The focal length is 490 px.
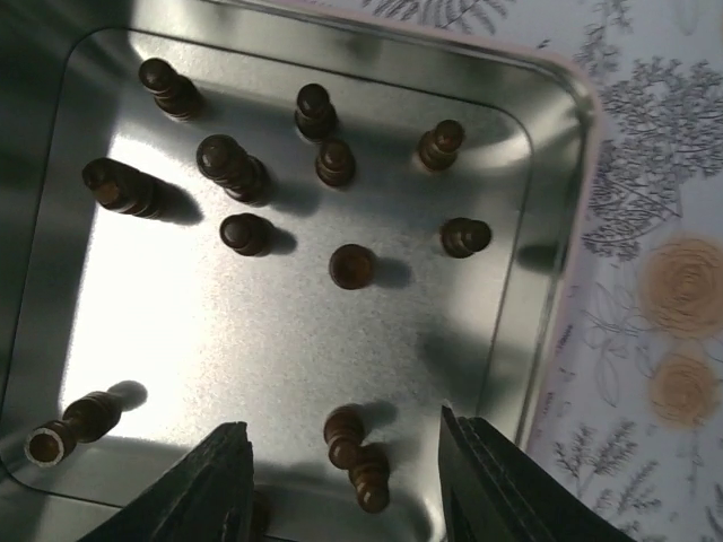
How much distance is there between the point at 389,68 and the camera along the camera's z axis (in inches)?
6.93

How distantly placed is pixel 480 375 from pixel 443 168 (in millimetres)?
81

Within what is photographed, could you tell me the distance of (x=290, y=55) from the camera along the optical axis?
17.8 centimetres

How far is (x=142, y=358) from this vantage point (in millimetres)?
185

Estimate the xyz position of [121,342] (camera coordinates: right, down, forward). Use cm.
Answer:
(-9.3, 2.8, 18.4)

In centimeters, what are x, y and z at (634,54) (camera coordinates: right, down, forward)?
(10.7, -8.5, 19.3)

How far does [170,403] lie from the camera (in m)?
0.187

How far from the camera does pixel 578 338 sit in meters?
0.195

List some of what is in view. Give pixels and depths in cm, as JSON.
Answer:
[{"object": "metal tray", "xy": [568, 108], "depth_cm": 14.9}]

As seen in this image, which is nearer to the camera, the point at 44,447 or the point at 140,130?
the point at 44,447

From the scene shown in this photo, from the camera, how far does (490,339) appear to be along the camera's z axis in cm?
19.1

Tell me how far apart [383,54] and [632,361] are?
15.2 centimetres

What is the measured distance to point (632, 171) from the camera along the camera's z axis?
0.194m

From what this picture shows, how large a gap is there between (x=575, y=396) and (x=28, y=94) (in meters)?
0.232

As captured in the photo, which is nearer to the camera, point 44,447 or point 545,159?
point 44,447

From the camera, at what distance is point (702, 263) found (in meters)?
0.196

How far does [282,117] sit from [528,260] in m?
0.107

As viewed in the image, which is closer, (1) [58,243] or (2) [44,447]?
(2) [44,447]
